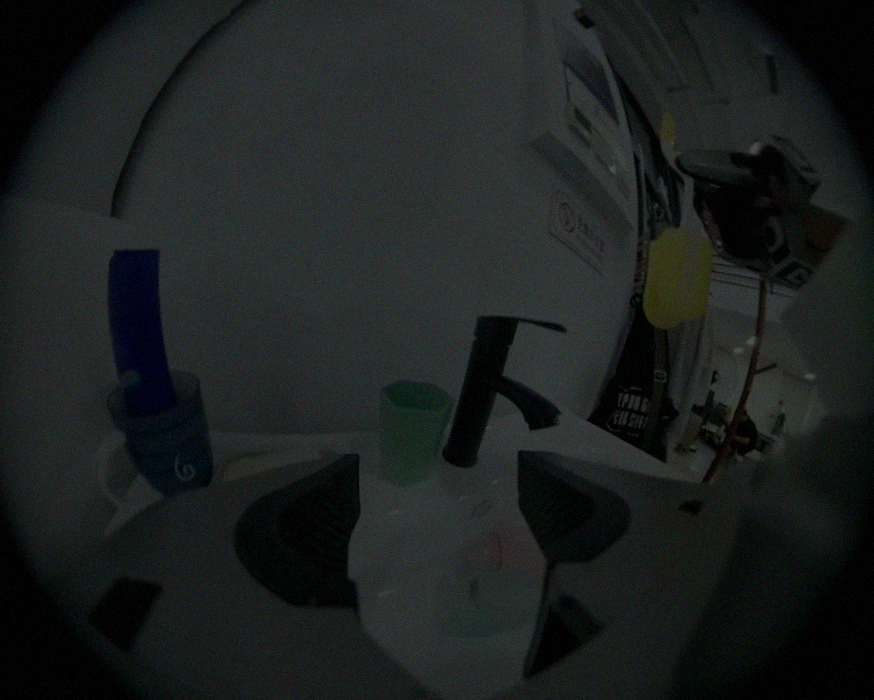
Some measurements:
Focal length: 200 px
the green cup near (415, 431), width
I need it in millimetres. Something like 59 mm.
